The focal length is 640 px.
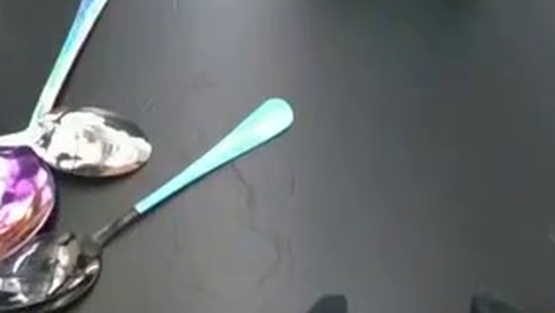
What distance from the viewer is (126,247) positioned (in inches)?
11.98

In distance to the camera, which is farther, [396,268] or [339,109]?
[339,109]

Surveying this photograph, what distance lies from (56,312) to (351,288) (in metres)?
0.14

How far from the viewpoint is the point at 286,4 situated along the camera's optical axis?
37.4 cm

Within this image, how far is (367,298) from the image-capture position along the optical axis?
314mm

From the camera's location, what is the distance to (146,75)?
341mm

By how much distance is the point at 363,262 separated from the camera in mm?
321

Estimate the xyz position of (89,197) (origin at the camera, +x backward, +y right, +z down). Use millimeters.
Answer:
(-311, -87, 20)

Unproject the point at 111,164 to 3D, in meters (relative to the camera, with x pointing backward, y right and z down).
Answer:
(-0.314, -0.078, 0.005)

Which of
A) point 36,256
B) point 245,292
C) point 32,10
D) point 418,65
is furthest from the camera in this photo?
point 418,65

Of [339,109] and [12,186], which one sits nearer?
[12,186]

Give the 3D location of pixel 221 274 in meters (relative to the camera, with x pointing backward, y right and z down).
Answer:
(-0.306, -0.026, 0.057)

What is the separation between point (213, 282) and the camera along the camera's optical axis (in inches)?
11.99

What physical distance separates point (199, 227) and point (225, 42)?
0.343 feet

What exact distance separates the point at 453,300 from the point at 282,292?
90 mm

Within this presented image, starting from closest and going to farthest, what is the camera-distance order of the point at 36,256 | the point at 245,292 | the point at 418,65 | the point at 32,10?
the point at 36,256 < the point at 245,292 < the point at 32,10 < the point at 418,65

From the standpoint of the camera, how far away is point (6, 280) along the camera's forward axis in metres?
0.27

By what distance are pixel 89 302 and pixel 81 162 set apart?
2.55 inches

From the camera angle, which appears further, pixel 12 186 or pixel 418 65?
pixel 418 65

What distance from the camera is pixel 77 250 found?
29.1 centimetres

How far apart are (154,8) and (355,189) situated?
0.469 ft

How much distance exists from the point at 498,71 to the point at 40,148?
0.26 m

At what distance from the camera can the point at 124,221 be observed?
308mm
